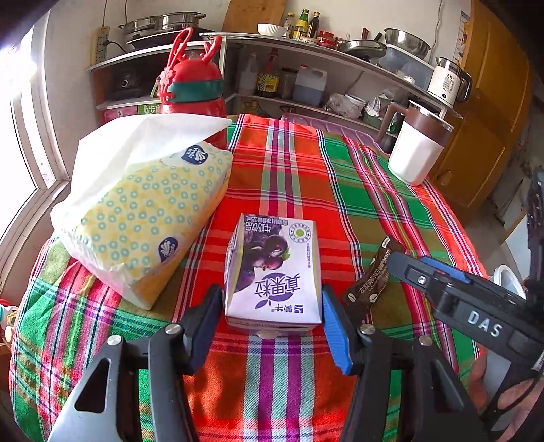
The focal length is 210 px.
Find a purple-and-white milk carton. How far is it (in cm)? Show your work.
Pixel: (272, 270)
Endpoints: (224, 276), (320, 276)
Size in the image = 320 - 224 = 96 px
True size: about 5.2 cm
Distance from the camera = focal length * true size / size in the image = 210 * 5.2 / 96 = 11.4 cm
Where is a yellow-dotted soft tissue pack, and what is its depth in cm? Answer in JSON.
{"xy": [129, 221], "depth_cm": 10.3}
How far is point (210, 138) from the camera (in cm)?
18.0
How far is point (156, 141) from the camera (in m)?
0.120
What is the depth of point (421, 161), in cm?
26.1
